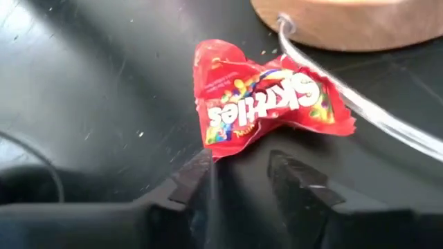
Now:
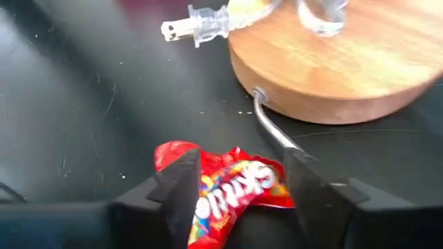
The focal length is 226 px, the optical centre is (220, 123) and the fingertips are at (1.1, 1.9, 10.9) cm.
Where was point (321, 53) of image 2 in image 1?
out of view
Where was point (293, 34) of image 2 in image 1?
out of view
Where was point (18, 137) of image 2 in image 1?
[41, 109]
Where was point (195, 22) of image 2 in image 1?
out of view
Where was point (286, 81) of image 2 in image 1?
out of view
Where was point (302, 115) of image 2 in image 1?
[340, 42]
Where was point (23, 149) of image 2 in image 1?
[47, 118]
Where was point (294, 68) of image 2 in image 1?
out of view
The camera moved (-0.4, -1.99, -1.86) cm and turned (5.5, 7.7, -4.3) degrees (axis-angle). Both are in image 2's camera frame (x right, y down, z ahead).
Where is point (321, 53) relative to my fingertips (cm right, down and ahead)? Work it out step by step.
Same point in image 1: out of view, so can't triangulate
Estimated depth ~ 12.3 cm
Right of the camera = (x - centre x) * depth / focal length = (321 - 220) * 12.3 / 226 = 5.5 cm
Down from the camera = (y - centre y) * depth / focal length = (53 - 123) * 12.3 / 226 = -3.8 cm
From the fingertips = (right, down, depth) - fingertips = (5.5, -3.8, 12.3) - (1.1, 1.9, 10.9) = (4.4, -5.7, 1.4) cm
Between the fingers? no
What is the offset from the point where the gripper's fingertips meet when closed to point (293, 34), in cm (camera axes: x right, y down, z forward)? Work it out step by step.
Same point in image 1: out of view, so can't triangulate
Estimated depth ~ 13.0 cm
Right of the camera = (x - centre x) * depth / focal length = (293 - 220) * 13.0 / 226 = 4.2 cm
Down from the camera = (y - centre y) * depth / focal length = (34 - 123) * 13.0 / 226 = -5.1 cm
From the fingertips = (right, down, depth) - fingertips = (4.2, -5.1, 13.0) - (1.1, 1.9, 10.9) = (3.1, -7.0, 2.1) cm
Between the fingers? no
